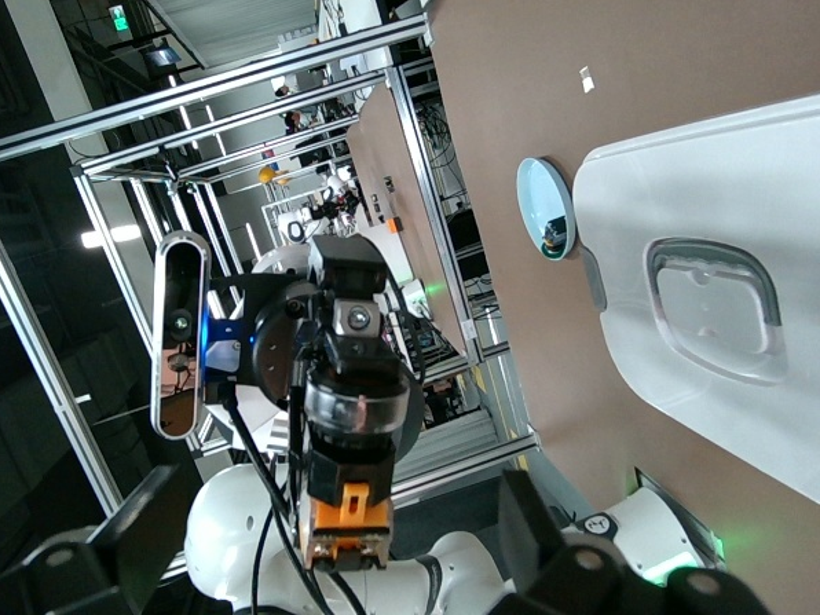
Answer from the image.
Query: Still short of the white tray seen at (x=710, y=299) after the jaws advance 0.08 m straight ahead?
Result: yes
Query: lateral delta fingertips to the white tray seen at (x=710, y=299)
Result: right: 0.233 m
